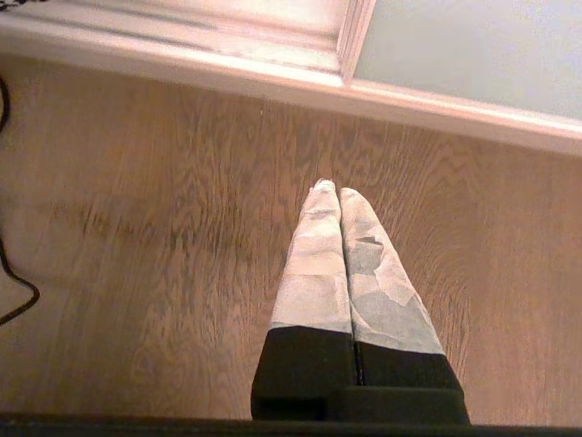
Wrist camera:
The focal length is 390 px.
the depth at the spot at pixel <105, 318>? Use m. 0.630 m
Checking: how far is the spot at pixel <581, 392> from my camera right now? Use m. 0.640 m
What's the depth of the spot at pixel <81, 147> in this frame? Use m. 0.682 m
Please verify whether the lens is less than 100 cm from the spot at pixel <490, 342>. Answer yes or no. yes
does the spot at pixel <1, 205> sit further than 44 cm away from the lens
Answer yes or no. yes
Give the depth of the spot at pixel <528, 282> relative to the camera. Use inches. 26.5 in
